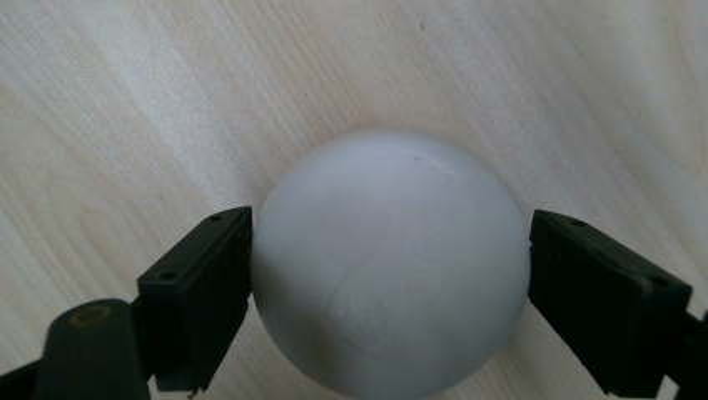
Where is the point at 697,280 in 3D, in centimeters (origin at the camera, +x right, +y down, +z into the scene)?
(11.2, 2.7, 11.8)

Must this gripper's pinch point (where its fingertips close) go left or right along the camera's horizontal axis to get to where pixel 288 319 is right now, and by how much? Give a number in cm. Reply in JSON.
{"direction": "left", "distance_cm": 2.2}

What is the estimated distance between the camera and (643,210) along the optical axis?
114mm

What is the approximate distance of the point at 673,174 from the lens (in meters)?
0.112

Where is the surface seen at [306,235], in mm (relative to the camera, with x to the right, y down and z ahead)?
(-9, 7, 69)

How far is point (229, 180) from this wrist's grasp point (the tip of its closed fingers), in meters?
0.049

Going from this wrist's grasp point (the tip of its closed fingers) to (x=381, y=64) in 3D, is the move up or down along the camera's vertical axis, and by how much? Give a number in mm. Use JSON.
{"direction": "up", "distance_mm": 46}

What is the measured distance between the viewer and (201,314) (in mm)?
66

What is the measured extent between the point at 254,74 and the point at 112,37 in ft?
0.140

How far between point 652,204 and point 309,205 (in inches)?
4.39

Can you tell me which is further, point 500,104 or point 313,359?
point 500,104

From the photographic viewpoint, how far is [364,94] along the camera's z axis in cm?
10.8

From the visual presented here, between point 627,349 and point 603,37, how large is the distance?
0.289ft

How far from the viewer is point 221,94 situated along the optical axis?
0.355 ft

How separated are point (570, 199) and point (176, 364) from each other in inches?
4.52

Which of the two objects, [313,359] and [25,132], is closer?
[313,359]

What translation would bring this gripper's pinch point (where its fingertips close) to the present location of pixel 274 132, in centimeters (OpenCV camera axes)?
(-3.3, -2.7, -0.2)

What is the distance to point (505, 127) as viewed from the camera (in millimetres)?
109

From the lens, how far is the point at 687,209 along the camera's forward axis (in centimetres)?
11.4

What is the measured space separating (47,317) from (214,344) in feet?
0.292

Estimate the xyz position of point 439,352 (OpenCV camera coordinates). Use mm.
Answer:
(16, 29, 69)

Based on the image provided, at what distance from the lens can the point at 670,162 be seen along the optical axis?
11.1cm

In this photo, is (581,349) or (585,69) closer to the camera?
(581,349)

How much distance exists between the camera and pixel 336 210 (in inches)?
2.67
